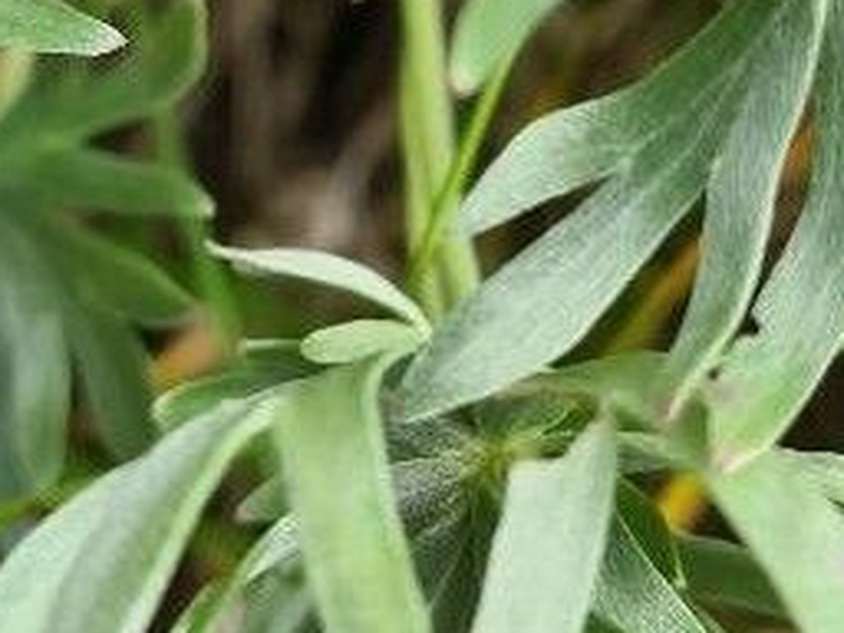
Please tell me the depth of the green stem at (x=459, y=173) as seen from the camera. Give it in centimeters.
Roughly 22.5 centimeters from the viewpoint.
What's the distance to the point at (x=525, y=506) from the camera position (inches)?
Approximately 7.3 inches.
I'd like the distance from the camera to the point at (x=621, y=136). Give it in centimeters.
It's about 19.4 centimeters away.
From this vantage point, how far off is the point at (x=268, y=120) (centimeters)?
That's 29.1 centimeters.
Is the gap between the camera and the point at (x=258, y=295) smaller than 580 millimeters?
yes
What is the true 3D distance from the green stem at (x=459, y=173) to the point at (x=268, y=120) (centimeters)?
Straight line: 6.8 centimeters.
